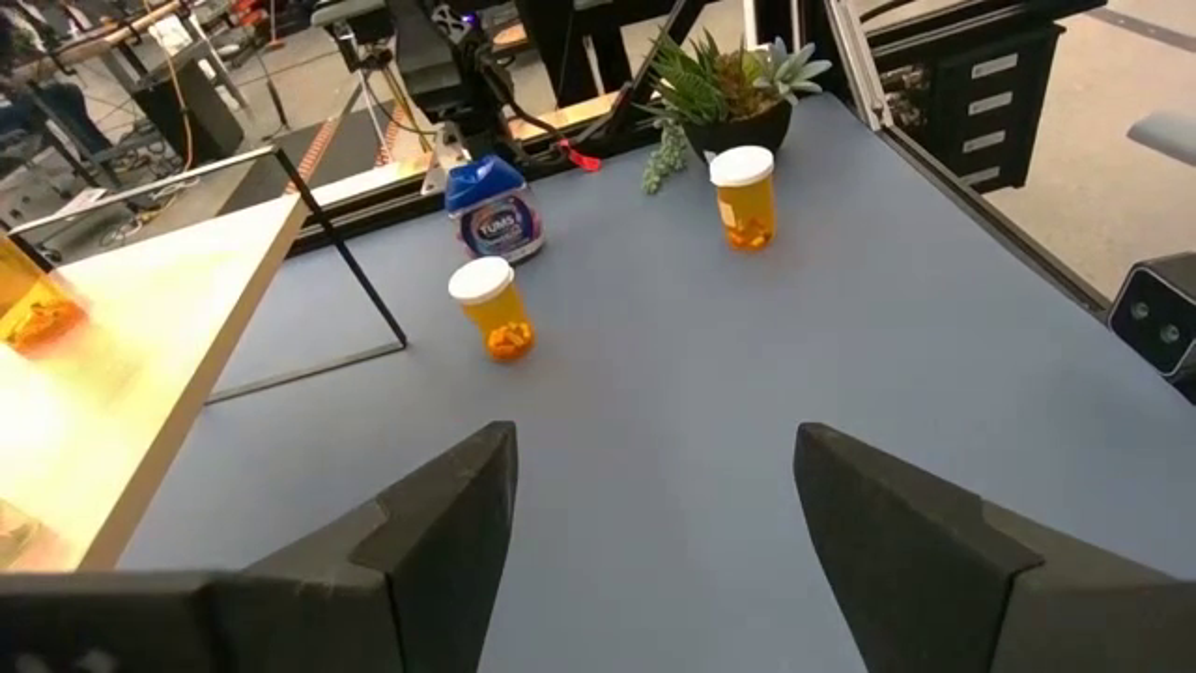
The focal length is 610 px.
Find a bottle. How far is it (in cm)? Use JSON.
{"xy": [488, 195], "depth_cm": 50.0}
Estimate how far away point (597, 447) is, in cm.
36.5
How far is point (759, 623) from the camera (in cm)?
26.8
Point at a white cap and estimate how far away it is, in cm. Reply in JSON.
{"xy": [740, 167], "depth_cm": 43.7}
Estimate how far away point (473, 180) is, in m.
0.494
